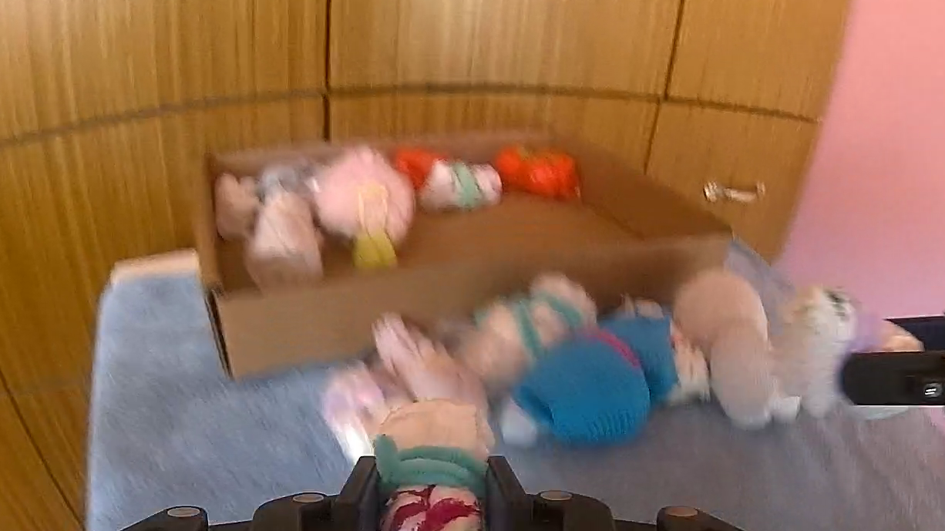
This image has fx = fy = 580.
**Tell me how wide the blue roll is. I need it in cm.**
About 5.6 centimetres across.

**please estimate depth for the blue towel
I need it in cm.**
The depth is 25.8 centimetres.

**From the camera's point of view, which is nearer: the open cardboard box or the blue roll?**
The blue roll.

